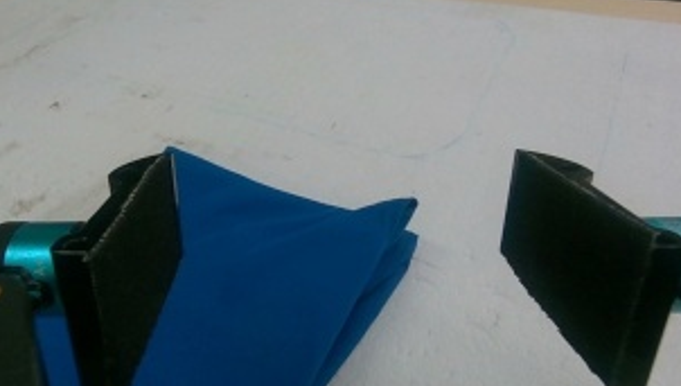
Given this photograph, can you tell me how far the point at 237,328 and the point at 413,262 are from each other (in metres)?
0.085

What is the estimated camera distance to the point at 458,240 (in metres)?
0.238

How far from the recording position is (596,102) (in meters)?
0.303

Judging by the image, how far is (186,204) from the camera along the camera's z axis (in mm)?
263

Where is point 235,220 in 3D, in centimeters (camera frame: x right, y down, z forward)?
(-5.4, 1.4, 24.9)

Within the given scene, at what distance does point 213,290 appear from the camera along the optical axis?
0.224 metres

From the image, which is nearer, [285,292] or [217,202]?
[285,292]

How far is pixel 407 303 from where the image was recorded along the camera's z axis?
216mm

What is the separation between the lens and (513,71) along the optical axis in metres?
0.335

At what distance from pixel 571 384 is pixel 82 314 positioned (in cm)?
17.7

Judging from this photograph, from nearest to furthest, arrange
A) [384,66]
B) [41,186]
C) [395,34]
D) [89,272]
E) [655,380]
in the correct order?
[89,272] → [655,380] → [41,186] → [384,66] → [395,34]

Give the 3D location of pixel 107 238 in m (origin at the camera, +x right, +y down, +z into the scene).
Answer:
(-0.036, 0.007, 0.073)

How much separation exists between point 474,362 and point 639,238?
0.136 metres

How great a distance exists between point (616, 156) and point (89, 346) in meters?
0.272

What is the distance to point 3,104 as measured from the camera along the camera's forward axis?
14.62 inches

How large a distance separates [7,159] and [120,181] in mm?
297

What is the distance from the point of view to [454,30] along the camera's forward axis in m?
0.382

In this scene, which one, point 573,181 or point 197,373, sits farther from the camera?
point 197,373

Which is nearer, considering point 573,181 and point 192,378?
point 573,181

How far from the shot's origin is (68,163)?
308 mm

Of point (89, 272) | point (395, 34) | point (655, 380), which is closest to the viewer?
point (89, 272)

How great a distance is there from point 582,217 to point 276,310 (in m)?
0.152

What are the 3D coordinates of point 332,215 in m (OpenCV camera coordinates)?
(-0.005, 0.011, 0.246)
